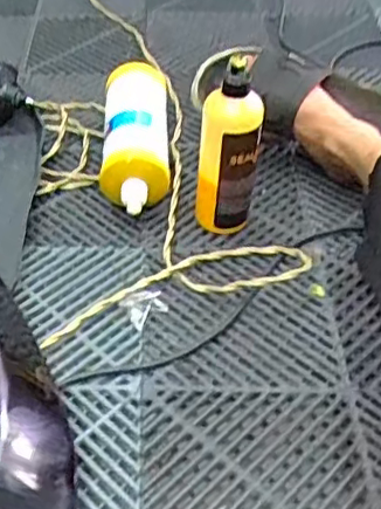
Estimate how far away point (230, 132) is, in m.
0.76
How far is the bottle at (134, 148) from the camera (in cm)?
89.9
